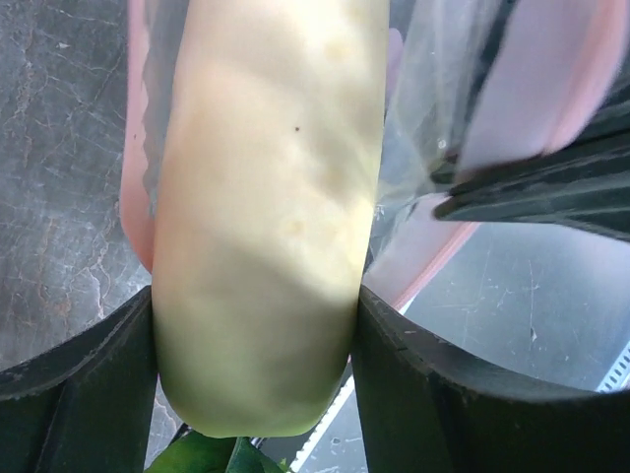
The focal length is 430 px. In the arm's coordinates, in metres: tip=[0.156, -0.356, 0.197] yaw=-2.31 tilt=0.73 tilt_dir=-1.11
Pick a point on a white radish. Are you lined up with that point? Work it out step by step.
White radish: at (268, 194)
Going straight down, the gripper lands at: (256, 291)
Error right in the picture ≈ -0.009 m, ignoring height (the point only appears right of the landing spot because of the viewpoint)
Error up in the picture ≈ 0.038 m
Picture right, in the arm's axes = (cos(yaw), sin(yaw)) = (cos(-2.31), sin(-2.31)) = (-0.674, -0.739)
Picture up, in the arm's axes = (-sin(yaw), cos(yaw)) = (0.739, -0.674)
Move = error right × picture right + error up × picture up = -0.009 × (-0.674, -0.739) + 0.038 × (0.739, -0.674) = (0.034, -0.019) m
Target = tip + move = (0.156, -0.356) + (0.034, -0.019) = (0.190, -0.375) m
Length of the move = √(0.034² + (-0.019)²) = 0.039 m
Lined up (within 0.02 m)? 0.039 ≥ 0.02, so no
